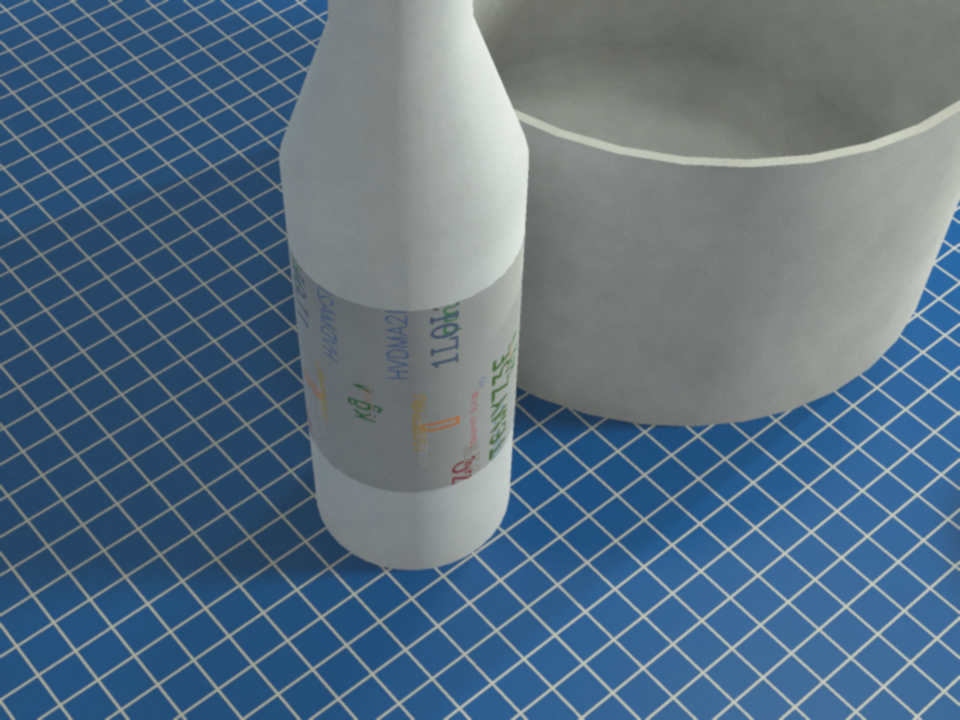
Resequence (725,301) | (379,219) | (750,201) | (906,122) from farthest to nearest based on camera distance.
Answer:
1. (906,122)
2. (725,301)
3. (750,201)
4. (379,219)

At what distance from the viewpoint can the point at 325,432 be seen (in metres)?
0.413

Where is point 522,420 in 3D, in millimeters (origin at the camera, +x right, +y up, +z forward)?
(14, -20, 485)

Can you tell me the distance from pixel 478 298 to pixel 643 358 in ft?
0.352

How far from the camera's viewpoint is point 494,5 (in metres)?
0.565

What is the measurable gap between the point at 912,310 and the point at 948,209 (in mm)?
57

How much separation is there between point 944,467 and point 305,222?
0.770 feet

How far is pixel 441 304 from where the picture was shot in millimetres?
360

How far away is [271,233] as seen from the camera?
53.7cm

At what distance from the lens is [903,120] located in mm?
549

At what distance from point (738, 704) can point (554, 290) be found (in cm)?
13.0

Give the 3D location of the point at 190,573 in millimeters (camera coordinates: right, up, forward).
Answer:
(-86, -63, 445)

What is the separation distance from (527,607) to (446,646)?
0.088 feet

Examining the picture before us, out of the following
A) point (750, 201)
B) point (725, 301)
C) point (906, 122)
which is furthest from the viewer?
point (906, 122)

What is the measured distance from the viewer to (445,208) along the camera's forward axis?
0.340 meters

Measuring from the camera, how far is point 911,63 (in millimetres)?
536

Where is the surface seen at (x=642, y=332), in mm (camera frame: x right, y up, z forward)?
(49, 8, 450)

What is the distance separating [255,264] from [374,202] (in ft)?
0.648

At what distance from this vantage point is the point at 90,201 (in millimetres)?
546

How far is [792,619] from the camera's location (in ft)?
1.440

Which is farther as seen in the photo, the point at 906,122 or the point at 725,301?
the point at 906,122

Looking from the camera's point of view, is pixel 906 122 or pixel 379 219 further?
pixel 906 122

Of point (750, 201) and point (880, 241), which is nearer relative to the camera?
point (750, 201)
